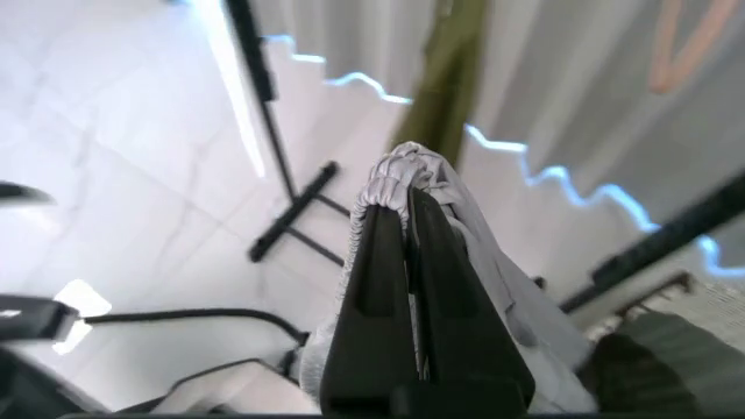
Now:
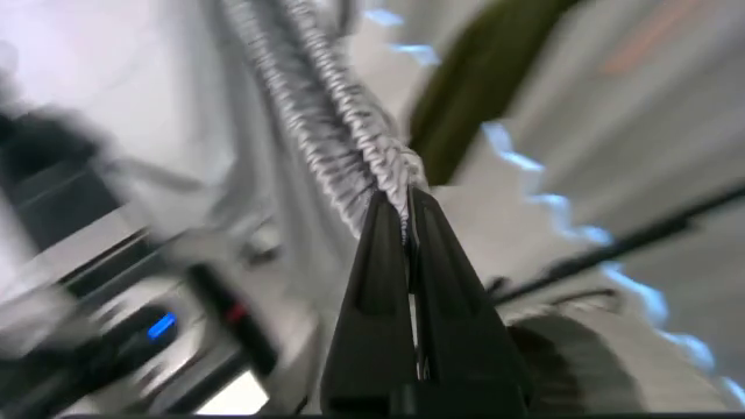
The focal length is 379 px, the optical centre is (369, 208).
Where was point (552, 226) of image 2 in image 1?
[566, 201]
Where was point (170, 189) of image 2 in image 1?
[156, 321]
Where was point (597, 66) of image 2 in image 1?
[549, 26]
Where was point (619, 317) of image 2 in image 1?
[697, 294]
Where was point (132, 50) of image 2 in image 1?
[71, 189]
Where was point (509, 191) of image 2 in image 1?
[507, 182]
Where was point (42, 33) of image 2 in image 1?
out of view
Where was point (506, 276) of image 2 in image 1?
[543, 276]
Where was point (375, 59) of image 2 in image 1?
[320, 101]
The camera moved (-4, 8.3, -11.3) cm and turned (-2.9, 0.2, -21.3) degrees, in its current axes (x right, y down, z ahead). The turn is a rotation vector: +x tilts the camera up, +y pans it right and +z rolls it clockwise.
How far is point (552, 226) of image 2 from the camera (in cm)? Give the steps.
Same point in image 1: (566, 201)
Lens distortion: small
Corrected for the turn = (566, 201) rotated by (2.9, -0.2, 21.3) degrees = (556, 254)
Shift in y = 254 − 226 = 28 px
Pixels from centre = 254 − 208 = 46 px
Depth = (focal length × move down − pixels from centre × move ahead) / shift = (379 × 8.3 − 46 × (-11.3)) / 28 = (3145.7 − (-519.8)) / 28 = 3665.5 / 28 = 130.9 cm
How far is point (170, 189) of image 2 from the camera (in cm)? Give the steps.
Same point in image 1: (156, 321)
Lens distortion: small
Corrected for the turn = (156, 321) rotated by (2.9, -0.2, 21.3) degrees = (133, 217)
Shift in x = 133 − 170 = -37 px
Pixels from centre = 133 − 369 = -236 px
Depth = (focal length × move right − pixels from centre × move ahead) / shift = (379 × (-4) − (-236) × (-11.3)) / (-37) = (-1516 − 2666.8) / (-37) = -4182.8 / (-37) = 113.0 cm
